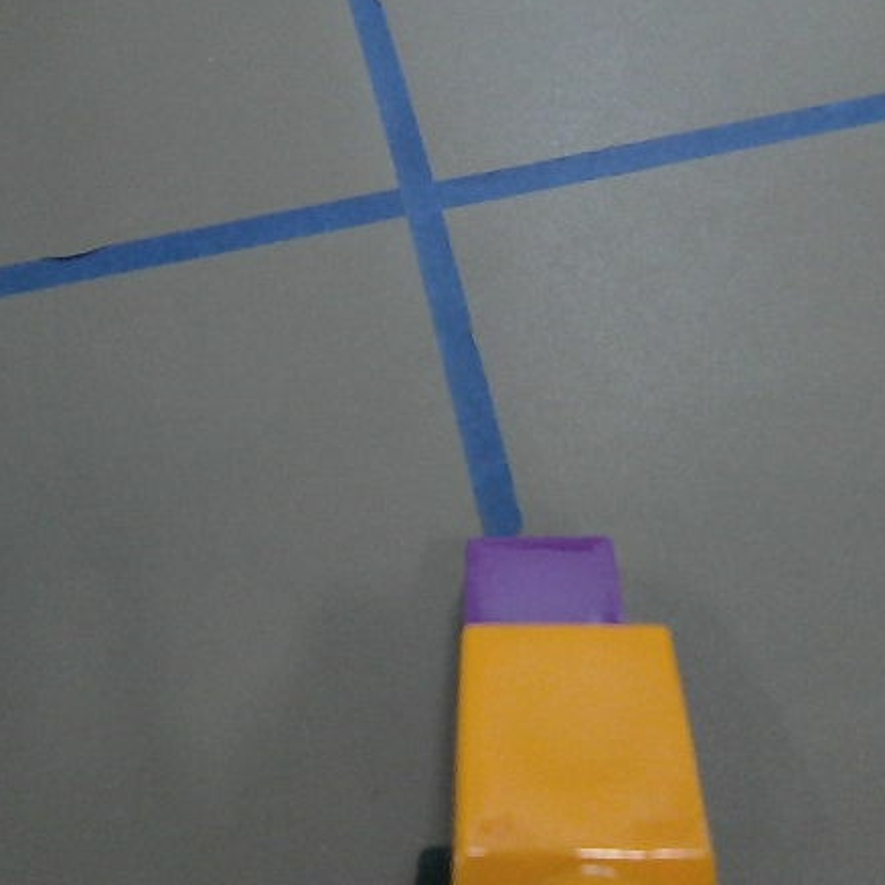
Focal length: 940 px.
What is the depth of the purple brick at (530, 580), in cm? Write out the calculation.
Physical size ≈ 2.9 cm
Endpoints: (466, 580), (618, 580)
Size in pixels = 618 - 466 = 152 px
Distance from the camera = focal length × physical size / size in pixels = 940 × 2.9 / 152 = 17.9 cm
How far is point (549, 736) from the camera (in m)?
0.146
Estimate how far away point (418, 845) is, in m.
0.191
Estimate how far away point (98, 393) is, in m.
0.238
